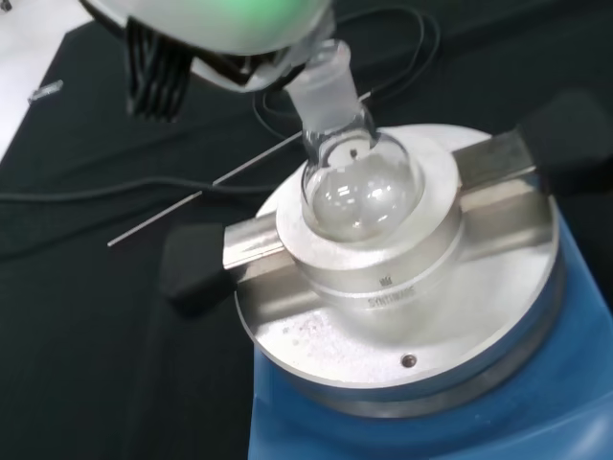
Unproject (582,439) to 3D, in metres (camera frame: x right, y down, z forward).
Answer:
(0.100, 0.076, 0.216)

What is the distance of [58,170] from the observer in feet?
1.90

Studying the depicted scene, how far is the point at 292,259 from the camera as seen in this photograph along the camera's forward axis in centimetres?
26.3

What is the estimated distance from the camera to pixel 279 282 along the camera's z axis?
274 millimetres

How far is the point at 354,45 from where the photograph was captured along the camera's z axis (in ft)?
1.78

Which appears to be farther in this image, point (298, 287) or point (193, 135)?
point (193, 135)

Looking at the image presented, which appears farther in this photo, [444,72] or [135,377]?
[444,72]

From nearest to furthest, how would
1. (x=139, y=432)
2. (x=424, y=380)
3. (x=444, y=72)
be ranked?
(x=424, y=380)
(x=139, y=432)
(x=444, y=72)

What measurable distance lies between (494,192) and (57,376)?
1.029 ft

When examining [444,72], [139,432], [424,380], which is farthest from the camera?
[444,72]

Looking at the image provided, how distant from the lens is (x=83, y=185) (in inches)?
21.48

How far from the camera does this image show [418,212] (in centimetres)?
23.1

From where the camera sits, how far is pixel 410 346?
0.768 ft

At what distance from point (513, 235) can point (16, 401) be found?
0.34 metres

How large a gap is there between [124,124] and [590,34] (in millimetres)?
427

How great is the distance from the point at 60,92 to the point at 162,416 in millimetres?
482

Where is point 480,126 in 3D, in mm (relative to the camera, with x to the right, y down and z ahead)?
(122, -75, 420)

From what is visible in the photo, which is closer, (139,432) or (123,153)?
(139,432)

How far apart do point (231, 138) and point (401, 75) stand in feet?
0.51

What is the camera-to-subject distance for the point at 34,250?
0.50 metres

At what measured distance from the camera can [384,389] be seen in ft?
0.75

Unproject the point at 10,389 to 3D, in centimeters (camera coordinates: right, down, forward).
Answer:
(-20.5, 10.9, 40.6)
